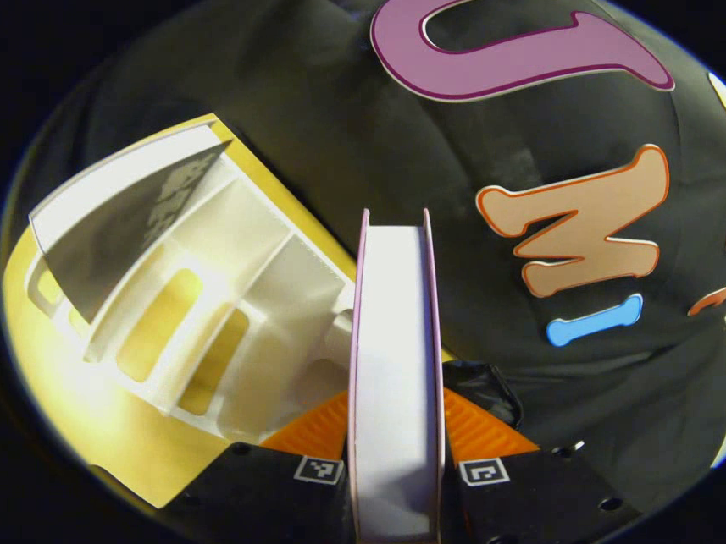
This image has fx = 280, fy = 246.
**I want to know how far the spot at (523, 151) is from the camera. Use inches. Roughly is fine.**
Roughly 10 inches

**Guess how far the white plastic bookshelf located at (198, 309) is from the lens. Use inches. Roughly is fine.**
Roughly 13 inches

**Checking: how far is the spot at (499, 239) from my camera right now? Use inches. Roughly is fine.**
Roughly 15 inches

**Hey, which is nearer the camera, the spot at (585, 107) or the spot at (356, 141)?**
The spot at (585, 107)

